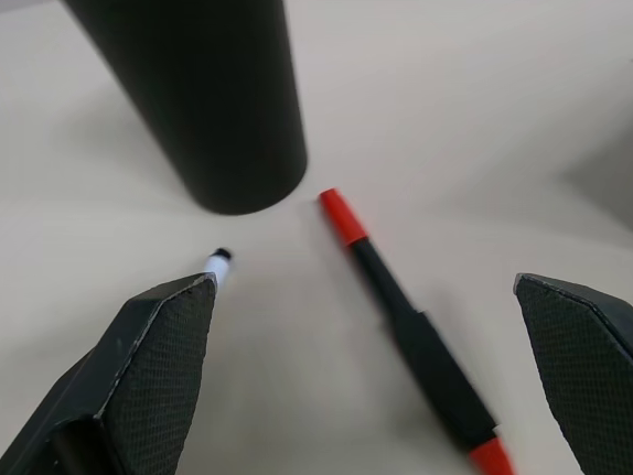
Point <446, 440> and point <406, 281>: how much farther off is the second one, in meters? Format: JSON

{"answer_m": 0.04}

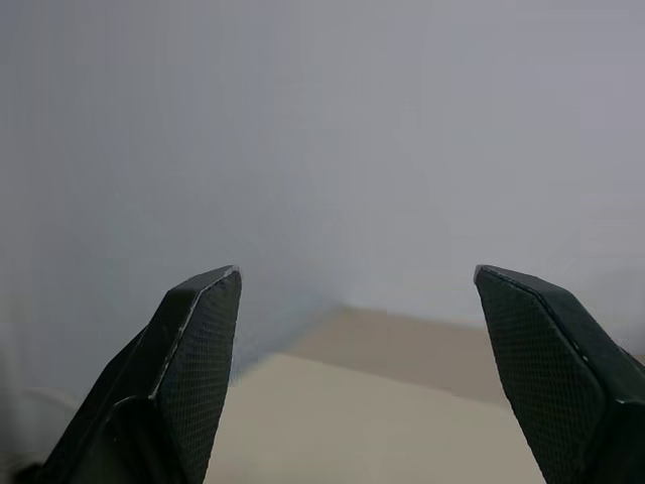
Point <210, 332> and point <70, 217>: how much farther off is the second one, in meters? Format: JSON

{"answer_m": 0.79}

